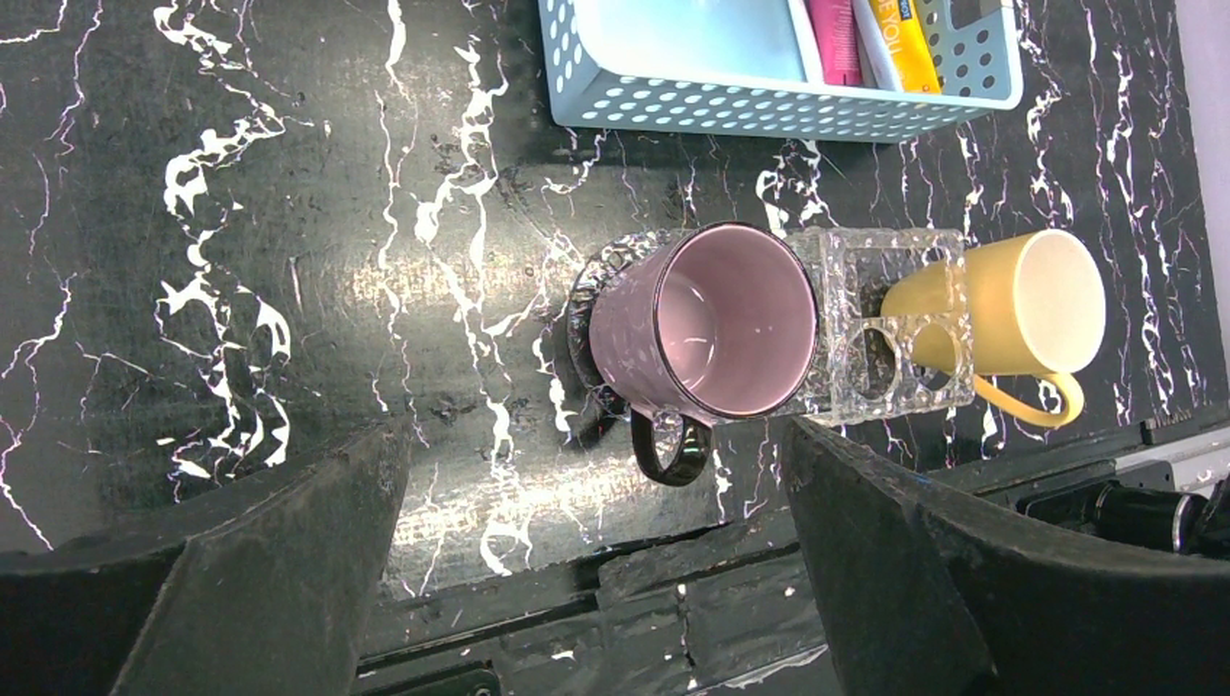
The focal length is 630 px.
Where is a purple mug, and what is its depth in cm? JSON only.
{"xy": [702, 325], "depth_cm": 36.8}
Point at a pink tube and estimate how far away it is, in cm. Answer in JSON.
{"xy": [839, 36], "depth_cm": 41.3}
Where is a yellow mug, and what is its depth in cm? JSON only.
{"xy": [1036, 289], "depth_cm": 34.5}
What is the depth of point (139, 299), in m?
0.268
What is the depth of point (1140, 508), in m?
0.469
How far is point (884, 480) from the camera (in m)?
0.099
